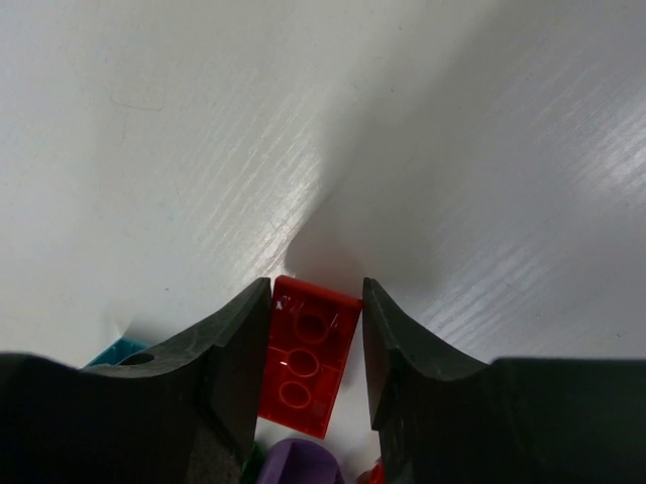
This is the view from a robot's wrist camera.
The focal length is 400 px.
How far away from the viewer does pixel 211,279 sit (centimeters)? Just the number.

17.0

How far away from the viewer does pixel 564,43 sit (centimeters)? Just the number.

11.6

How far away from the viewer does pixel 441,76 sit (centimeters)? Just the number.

12.6

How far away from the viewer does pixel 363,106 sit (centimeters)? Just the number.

13.4

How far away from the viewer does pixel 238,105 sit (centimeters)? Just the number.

14.3

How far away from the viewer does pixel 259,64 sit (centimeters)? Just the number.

13.7

